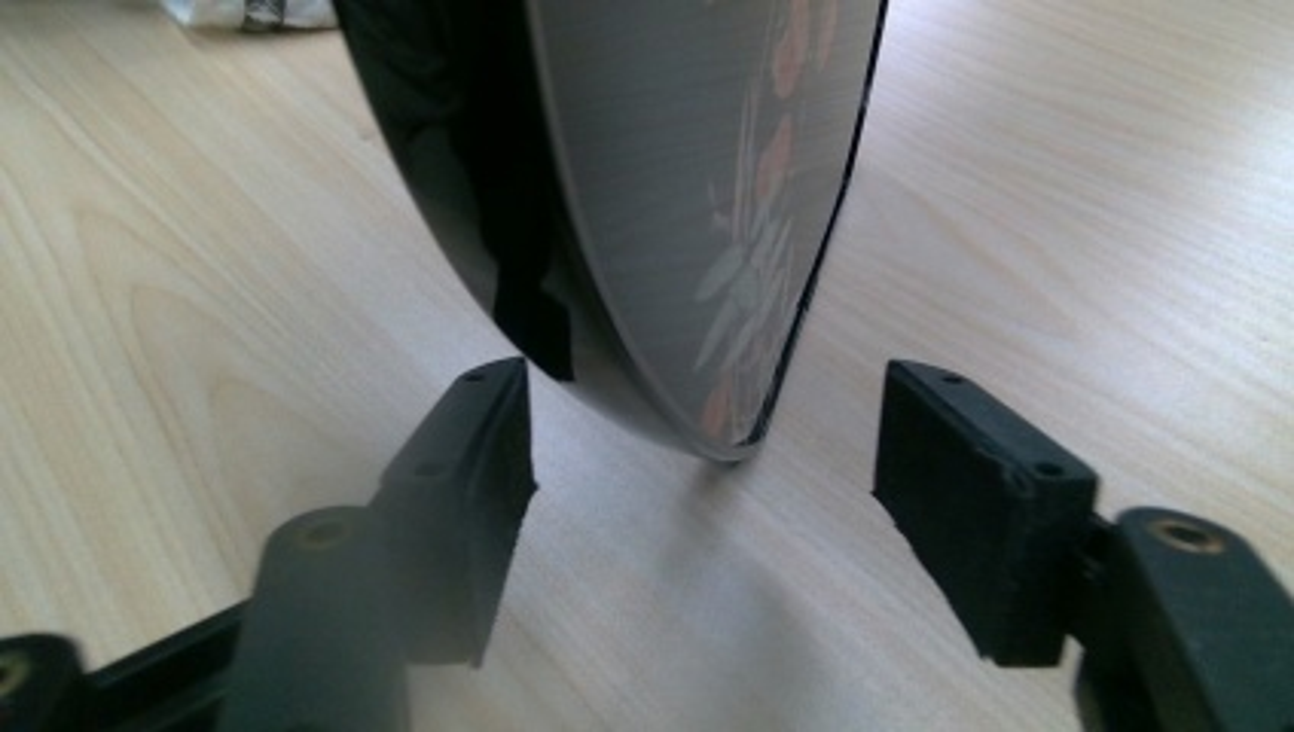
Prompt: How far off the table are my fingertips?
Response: 4.2 cm

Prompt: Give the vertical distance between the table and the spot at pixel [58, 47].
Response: 0.0 cm

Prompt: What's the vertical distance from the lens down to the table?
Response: 13.6 cm

